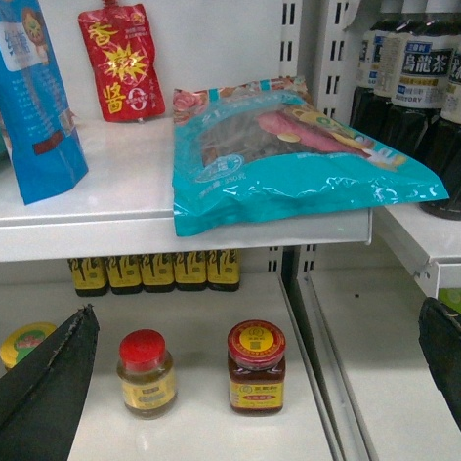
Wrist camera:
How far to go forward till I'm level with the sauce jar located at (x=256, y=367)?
approx. 239 millimetres
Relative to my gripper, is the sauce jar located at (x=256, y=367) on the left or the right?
right
